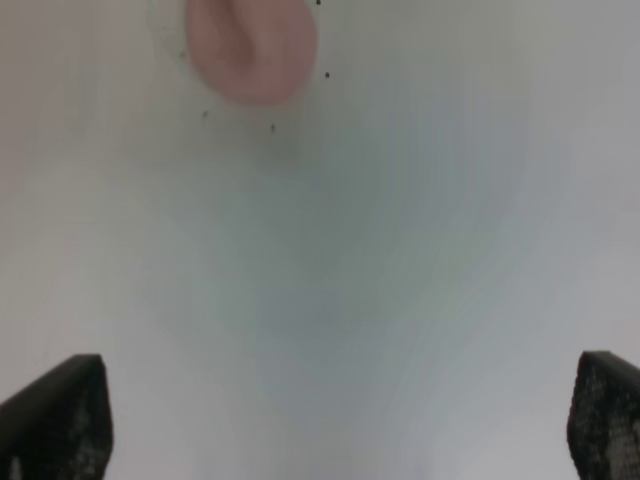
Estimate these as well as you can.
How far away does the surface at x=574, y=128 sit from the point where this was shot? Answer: Relative to the camera, the surface at x=574, y=128 sits at a depth of 315 millimeters.
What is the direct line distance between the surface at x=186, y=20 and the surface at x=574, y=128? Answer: The Euclidean distance from the surface at x=186, y=20 to the surface at x=574, y=128 measures 204 millimeters.
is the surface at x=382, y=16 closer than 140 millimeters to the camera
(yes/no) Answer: No.
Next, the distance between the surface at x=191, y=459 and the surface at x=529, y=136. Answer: The distance of the surface at x=191, y=459 from the surface at x=529, y=136 is about 238 millimeters.
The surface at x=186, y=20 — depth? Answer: Judging by eye, the surface at x=186, y=20 is 307 millimeters from the camera.
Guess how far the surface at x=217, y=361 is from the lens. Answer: From where the picture was taken, the surface at x=217, y=361 is about 312 millimeters away.
